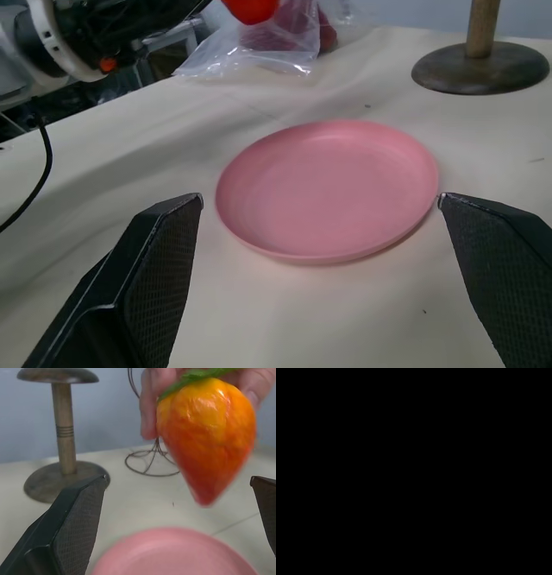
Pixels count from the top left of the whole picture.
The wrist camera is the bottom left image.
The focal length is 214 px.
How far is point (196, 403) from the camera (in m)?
0.09
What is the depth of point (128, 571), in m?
0.25
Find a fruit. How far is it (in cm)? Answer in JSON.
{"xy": [206, 436], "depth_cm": 9.3}
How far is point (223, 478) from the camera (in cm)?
10.4
